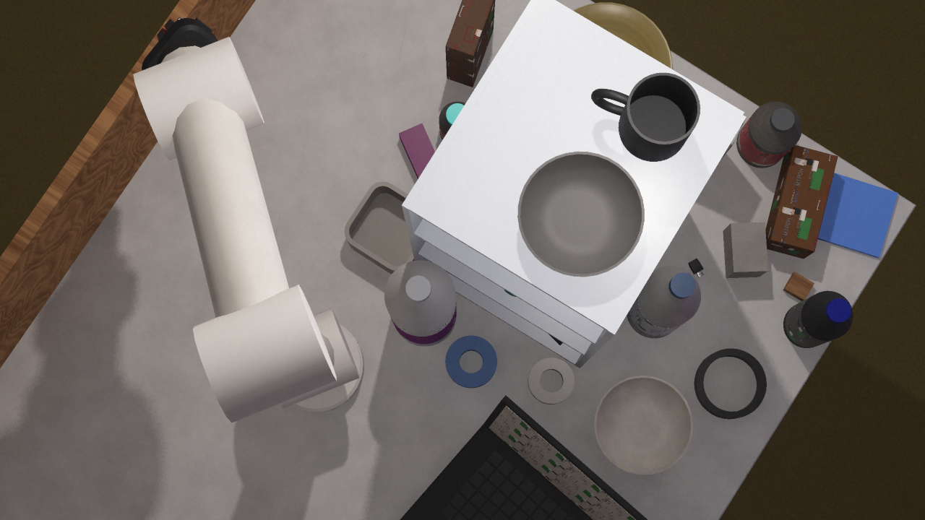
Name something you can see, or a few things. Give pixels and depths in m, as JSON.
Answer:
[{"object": "bottle", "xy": [665, 302], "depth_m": 1.997}]

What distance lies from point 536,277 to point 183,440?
0.71 m

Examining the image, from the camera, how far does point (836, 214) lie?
2.24 m

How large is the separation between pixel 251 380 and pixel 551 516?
2.667ft

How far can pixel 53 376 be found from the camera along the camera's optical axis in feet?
7.27

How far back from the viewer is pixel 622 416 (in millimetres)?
2204

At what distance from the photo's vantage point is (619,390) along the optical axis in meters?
2.19

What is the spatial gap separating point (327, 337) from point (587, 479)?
36.8 cm

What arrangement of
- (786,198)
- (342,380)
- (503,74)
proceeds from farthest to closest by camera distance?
1. (786,198)
2. (342,380)
3. (503,74)

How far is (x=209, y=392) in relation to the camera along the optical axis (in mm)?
2213

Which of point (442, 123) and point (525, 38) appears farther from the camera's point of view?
point (442, 123)

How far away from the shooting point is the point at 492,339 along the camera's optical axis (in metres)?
2.22

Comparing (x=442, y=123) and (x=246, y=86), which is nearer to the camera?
(x=246, y=86)

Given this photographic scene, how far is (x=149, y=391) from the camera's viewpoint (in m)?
2.21

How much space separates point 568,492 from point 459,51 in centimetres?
59.7

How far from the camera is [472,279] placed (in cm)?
205.3

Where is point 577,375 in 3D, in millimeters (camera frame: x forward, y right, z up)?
(2215, 157, -159)

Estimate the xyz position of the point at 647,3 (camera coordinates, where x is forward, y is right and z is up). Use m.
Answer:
(3.180, 0.362, 0.503)
